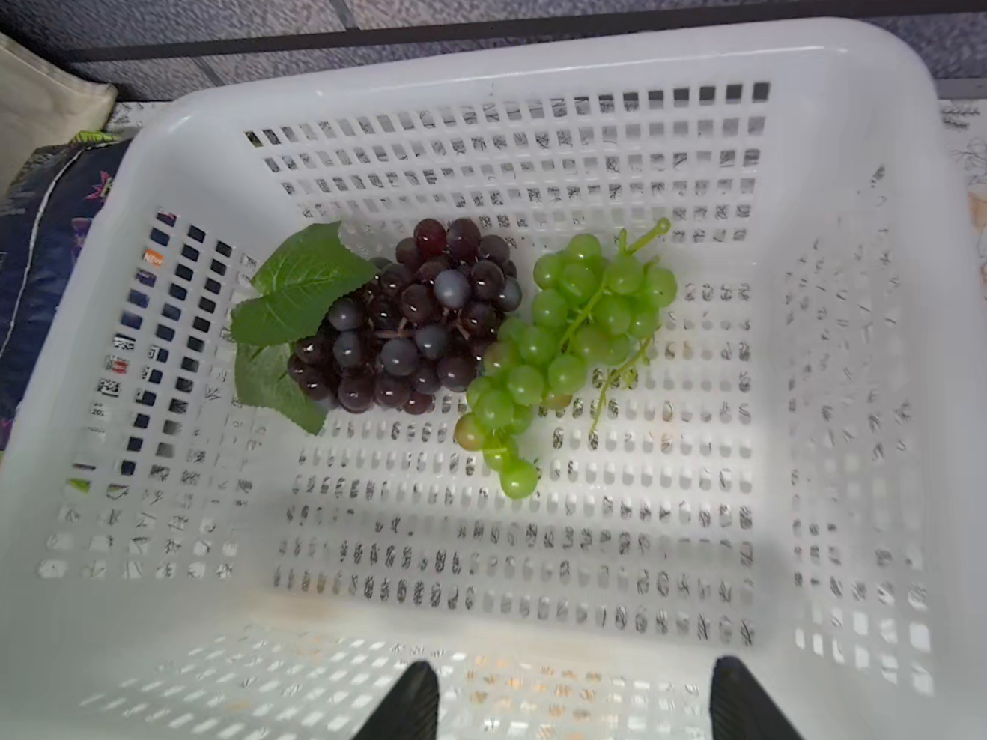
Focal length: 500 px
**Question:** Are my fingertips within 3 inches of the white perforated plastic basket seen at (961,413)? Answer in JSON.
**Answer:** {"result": false}

